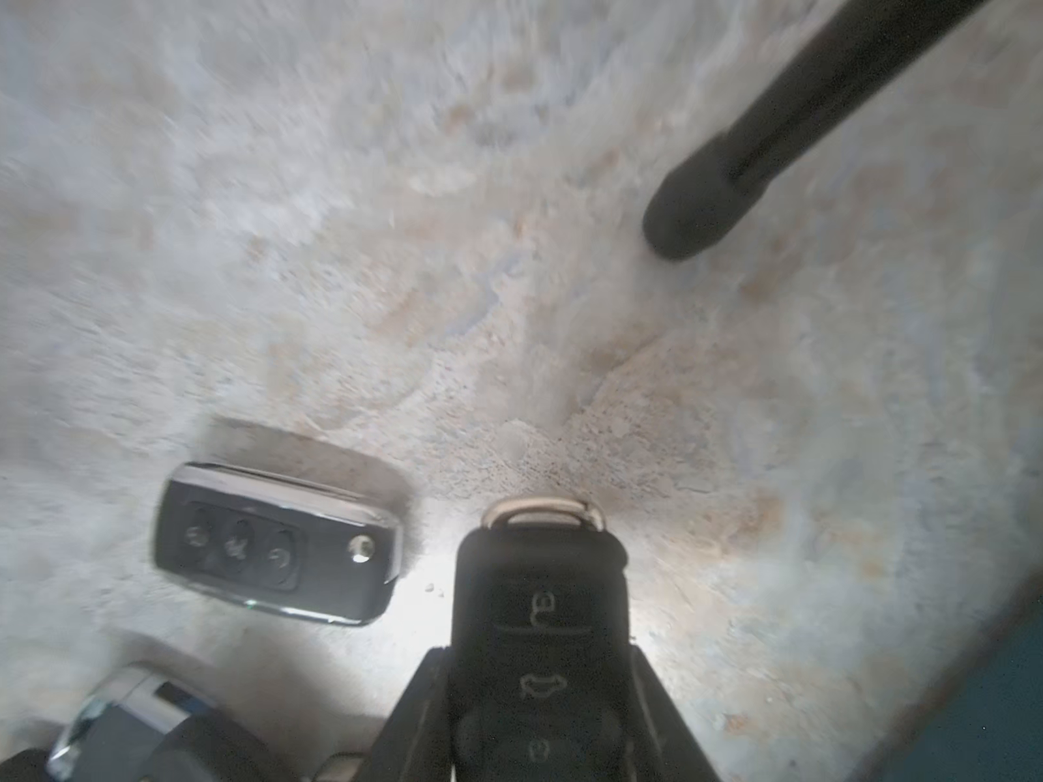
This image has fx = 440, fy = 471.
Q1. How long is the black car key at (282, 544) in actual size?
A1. It's about 7.0 centimetres long.

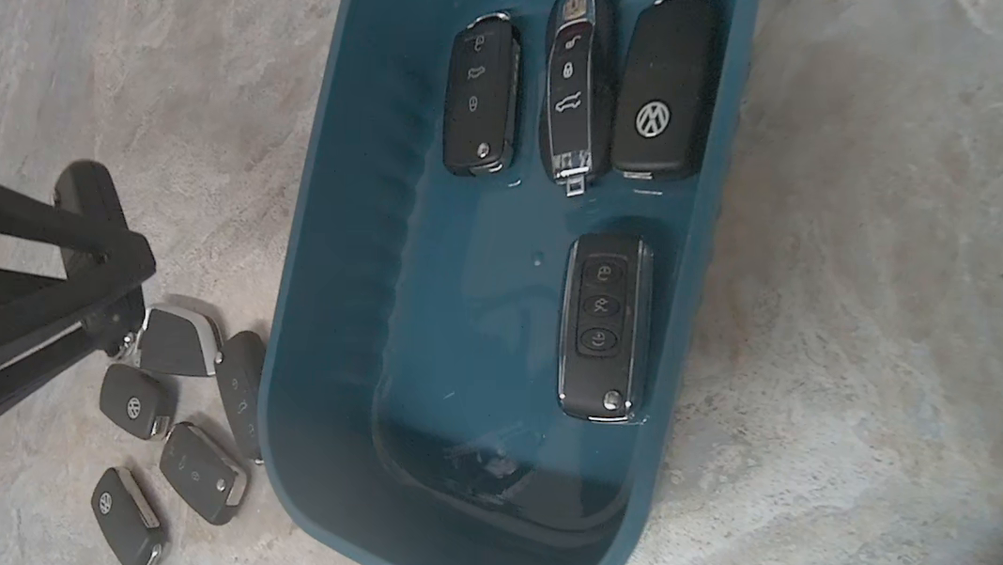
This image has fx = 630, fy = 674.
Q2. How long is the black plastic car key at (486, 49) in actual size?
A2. It's about 6.9 centimetres long.

